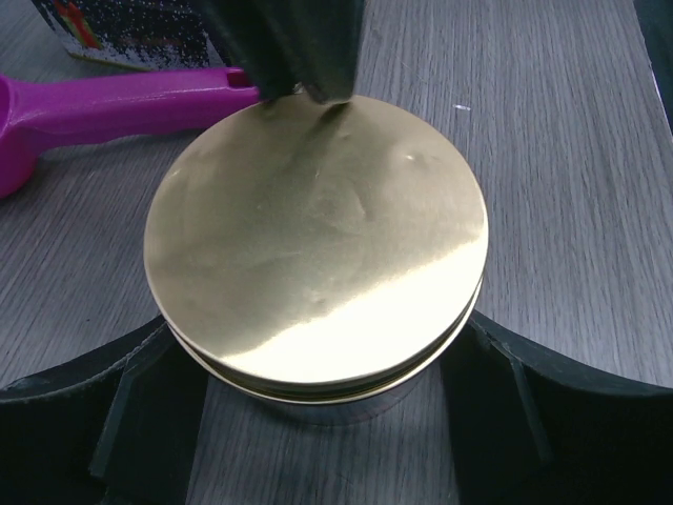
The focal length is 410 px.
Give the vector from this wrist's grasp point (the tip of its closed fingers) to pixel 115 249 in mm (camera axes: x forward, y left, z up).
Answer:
(33, 95, 20)

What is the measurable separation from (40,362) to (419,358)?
151 millimetres

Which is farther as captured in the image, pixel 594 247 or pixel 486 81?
pixel 486 81

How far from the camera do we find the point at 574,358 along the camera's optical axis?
0.143m

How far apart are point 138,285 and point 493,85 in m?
0.200

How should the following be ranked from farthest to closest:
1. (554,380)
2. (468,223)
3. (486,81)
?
1. (486,81)
2. (468,223)
3. (554,380)

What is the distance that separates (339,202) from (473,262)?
3.3 cm

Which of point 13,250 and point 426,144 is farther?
point 13,250

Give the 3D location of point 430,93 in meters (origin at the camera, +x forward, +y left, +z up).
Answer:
(0.218, -0.049, 0.086)

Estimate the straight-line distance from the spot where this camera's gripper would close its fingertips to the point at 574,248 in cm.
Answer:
10.2

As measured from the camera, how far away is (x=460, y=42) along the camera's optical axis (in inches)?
9.38

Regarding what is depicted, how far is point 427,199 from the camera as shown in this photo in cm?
9.7

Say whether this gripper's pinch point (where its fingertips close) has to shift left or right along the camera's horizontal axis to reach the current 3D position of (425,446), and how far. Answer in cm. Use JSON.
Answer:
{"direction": "right", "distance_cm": 3.2}

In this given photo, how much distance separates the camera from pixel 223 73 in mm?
197

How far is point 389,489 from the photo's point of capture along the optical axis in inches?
4.99

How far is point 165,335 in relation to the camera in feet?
0.339

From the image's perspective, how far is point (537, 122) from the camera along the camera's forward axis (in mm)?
201

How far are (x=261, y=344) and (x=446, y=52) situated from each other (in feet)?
0.710

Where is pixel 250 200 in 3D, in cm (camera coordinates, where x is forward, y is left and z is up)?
(9.9, 2.1, 1.3)

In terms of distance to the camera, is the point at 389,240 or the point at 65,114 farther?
the point at 65,114

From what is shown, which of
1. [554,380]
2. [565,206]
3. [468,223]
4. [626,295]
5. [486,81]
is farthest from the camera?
[486,81]

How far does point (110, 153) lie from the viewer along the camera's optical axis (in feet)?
0.702

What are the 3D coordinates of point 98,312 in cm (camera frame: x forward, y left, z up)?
(16.6, 9.7, -2.4)

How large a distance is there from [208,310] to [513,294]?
0.117 metres

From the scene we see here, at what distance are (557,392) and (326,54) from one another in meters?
0.084

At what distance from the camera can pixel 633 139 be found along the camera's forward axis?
192 millimetres

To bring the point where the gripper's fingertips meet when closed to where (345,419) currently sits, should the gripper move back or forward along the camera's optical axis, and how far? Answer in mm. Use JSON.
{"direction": "back", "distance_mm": 18}
